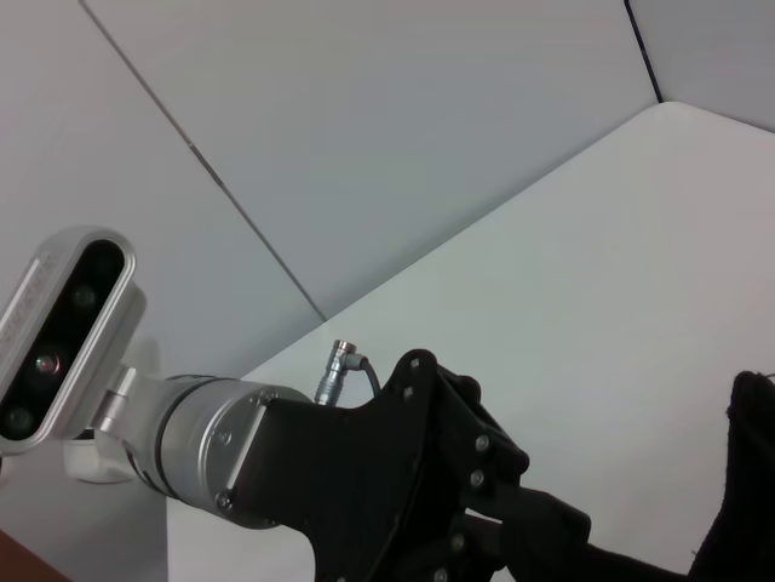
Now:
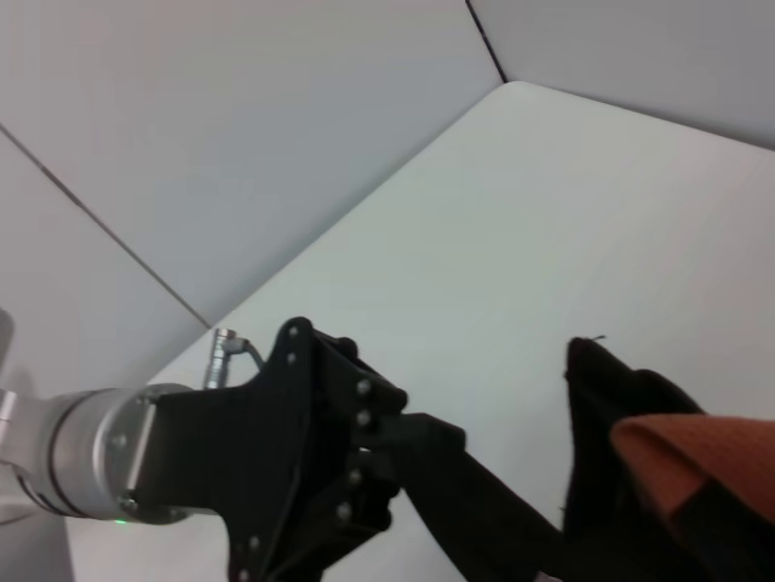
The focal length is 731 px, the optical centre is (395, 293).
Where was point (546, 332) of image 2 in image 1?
[681, 373]
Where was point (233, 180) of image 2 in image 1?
[366, 176]
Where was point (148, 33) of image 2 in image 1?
[304, 24]
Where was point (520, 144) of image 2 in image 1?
[670, 168]
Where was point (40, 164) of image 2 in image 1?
[188, 142]
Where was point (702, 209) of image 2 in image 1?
out of view
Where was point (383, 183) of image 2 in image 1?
[516, 195]
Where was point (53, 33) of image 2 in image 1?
[215, 16]
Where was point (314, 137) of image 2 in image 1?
[451, 141]
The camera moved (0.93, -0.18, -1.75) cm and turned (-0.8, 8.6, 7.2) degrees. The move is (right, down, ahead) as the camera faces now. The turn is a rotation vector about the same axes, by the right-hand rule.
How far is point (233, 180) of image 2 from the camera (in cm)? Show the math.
Match in image 1: (366, 176)
Lens distortion: small
Corrected for the turn = (366, 176) rotated by (0.8, -8.6, -7.2) degrees = (239, 175)
Shift in x = 239 - 233 = 6 px, too small to triangulate
Depth ≈ 70.6 cm
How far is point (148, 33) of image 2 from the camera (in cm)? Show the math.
Match in image 1: (304, 24)
Lens distortion: small
Corrected for the turn = (304, 24) rotated by (0.8, -8.6, -7.2) degrees = (154, 24)
Shift in y = 24 - 33 = -9 px, too small to triangulate
Depth ≈ 62.3 cm
